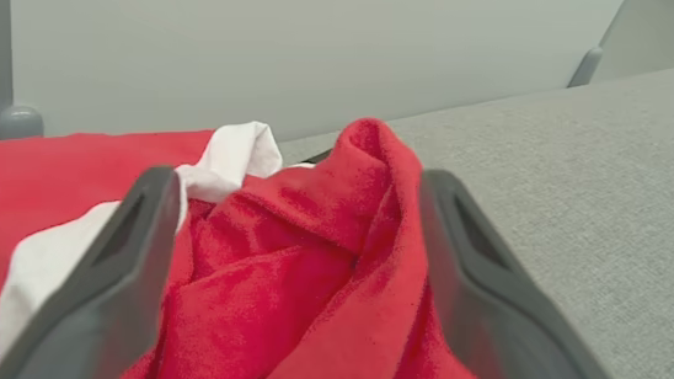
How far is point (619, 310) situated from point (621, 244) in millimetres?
60

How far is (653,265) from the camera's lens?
348mm

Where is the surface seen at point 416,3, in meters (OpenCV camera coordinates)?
(0.100, -0.240, 0.787)

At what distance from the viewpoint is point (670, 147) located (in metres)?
0.472

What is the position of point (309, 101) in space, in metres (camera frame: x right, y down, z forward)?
(-0.037, -0.118, 0.798)

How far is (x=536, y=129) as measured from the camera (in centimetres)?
44.0

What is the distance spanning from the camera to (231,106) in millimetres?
724

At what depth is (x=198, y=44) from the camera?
0.641 meters

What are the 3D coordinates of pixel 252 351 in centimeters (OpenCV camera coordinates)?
(-2.1, 4.1, 15.2)

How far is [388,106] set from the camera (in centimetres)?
89.1

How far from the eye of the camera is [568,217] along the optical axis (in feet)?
1.194

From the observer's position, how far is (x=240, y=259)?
16.5cm

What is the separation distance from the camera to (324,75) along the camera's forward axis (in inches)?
30.66

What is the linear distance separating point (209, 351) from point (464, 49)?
0.829m
